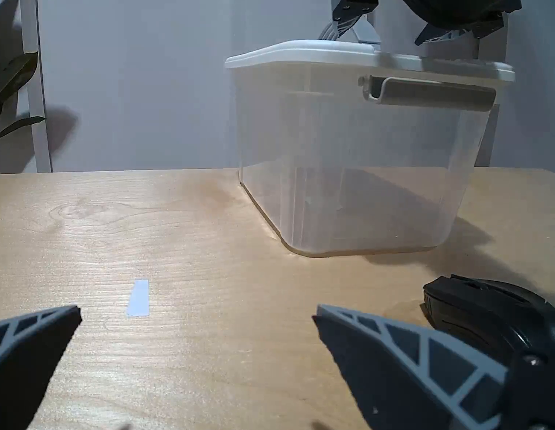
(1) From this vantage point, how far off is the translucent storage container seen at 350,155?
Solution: Maybe 11.2 in.
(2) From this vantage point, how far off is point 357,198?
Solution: Maybe 12.0 in.
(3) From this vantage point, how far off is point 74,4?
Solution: Maybe 46.6 in.
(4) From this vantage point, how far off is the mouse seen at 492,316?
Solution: Maybe 7.8 in.
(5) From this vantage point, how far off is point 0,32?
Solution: Maybe 38.3 in.
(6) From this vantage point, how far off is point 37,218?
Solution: Maybe 13.4 in.
